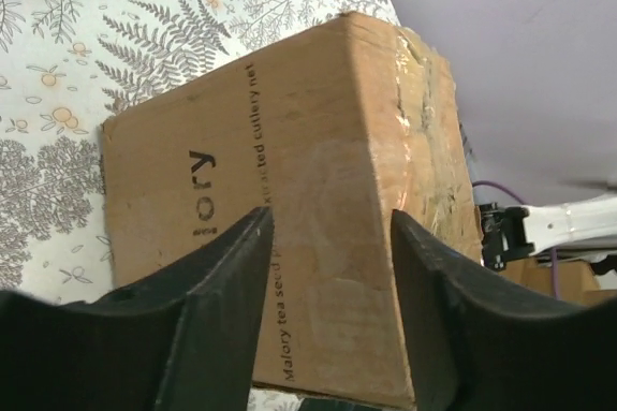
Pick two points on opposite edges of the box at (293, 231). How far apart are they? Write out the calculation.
True size ≈ 14.7 cm
Edges: (262, 49), (321, 394)
Size in pixels = √((321 − 262)² + (394 − 49)²) = 350 px
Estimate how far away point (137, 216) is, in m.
0.255
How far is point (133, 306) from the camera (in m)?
0.065
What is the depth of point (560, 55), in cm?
66.4
